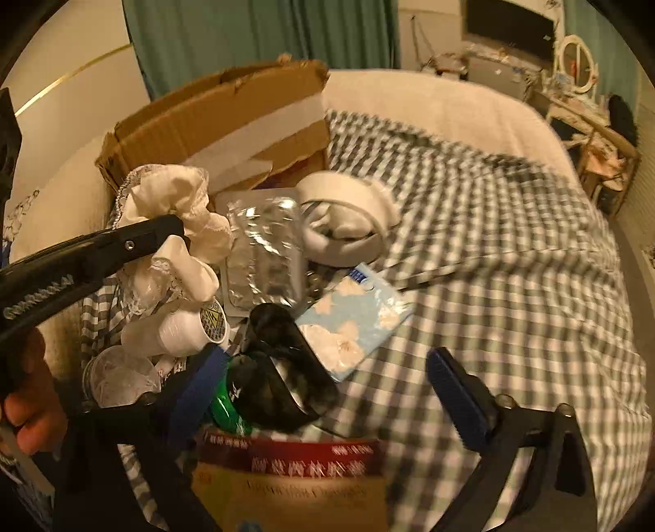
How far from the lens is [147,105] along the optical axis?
257 mm

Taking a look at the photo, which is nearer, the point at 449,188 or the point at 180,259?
the point at 180,259

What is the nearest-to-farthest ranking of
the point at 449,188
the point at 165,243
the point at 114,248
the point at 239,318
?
the point at 114,248
the point at 165,243
the point at 239,318
the point at 449,188

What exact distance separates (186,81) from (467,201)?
1.459 m

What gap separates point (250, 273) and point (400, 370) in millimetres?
126

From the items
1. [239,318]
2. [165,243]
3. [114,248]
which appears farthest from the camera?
[239,318]

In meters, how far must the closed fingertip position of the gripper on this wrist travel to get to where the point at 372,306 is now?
0.047

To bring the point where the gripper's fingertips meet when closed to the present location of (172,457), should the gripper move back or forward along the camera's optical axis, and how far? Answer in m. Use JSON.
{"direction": "back", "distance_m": 0.081}

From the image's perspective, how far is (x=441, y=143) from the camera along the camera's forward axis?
0.299 m

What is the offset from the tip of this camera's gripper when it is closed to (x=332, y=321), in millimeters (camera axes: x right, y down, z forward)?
(3, -5, 35)

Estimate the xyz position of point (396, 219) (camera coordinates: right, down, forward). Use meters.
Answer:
(0.066, -0.050, 0.227)

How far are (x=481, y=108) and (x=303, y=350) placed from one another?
0.477 meters

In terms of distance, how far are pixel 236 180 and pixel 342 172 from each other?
0.142m

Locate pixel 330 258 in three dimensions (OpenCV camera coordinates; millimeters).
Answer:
(3, -13, 220)

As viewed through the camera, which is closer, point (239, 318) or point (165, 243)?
point (165, 243)

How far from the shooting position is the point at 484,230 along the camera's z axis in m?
0.219

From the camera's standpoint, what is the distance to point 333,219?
222 millimetres

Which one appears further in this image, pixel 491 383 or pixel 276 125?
pixel 276 125

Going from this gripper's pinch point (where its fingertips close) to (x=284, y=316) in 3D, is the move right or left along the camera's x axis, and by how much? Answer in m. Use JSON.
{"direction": "left", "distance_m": 0.029}

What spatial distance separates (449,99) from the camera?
346 millimetres

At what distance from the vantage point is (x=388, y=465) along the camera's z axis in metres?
0.114

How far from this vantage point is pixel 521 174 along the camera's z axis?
9.46 inches

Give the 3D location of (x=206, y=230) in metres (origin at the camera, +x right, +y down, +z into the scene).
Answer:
(-0.070, -0.025, 0.134)

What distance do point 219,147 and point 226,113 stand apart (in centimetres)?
3.0

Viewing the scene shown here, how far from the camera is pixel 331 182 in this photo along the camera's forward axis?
167 mm

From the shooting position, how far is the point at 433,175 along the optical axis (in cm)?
28.0

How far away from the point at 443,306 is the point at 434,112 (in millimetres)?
352
